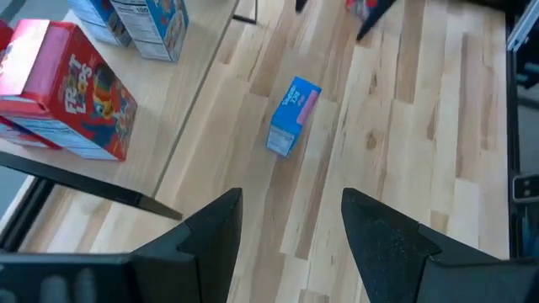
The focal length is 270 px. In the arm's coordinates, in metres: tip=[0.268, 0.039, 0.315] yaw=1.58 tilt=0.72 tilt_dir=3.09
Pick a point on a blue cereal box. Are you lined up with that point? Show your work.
Blue cereal box: pixel (296, 106)
Spot straight below the gripper: (267, 245)
Gap right in the image ≈ 0.033 m
Gap up in the image ≈ 0.165 m
Image right, in the arm's axes = (cos(yaw), sin(yaw)) = (cos(1.58), sin(1.58)) = (-0.009, 1.000)
Image up, in the arm's axes = (-sin(yaw), cos(yaw)) = (-1.000, -0.009)
Move = gap right · image right + gap up · image up = 0.033 · (-0.009, 1.000) + 0.165 · (-1.000, -0.009) = (-0.165, 0.032) m
Goal = tip + move = (0.268, 0.039) + (-0.165, 0.032) = (0.103, 0.071) m
Length of the move = √((-0.165)² + 0.032²) = 0.168 m
Lined up (within 0.02 m)? 0.168 ≥ 0.02, so no
